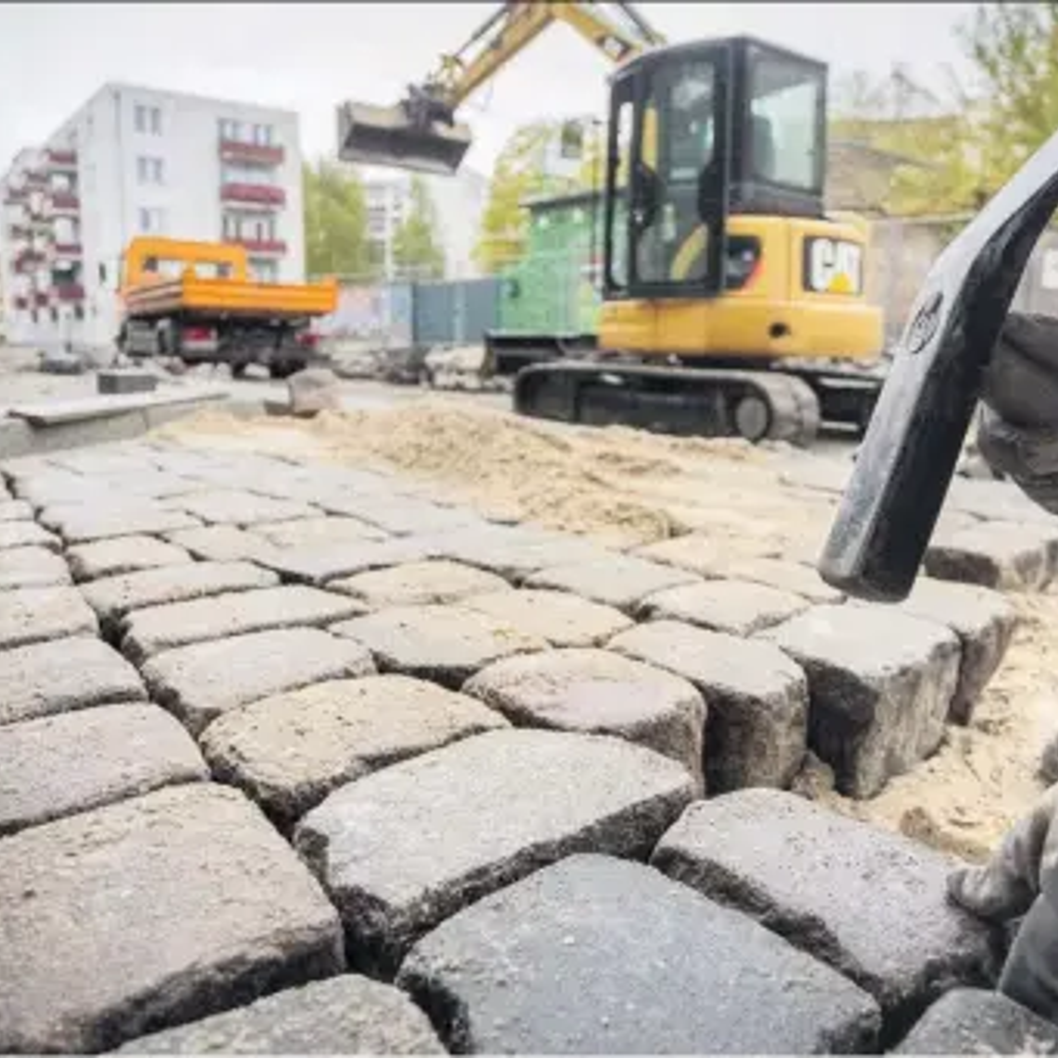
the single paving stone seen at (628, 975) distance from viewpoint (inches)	17
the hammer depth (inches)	20
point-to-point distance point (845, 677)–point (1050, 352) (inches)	10
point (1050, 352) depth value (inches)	21
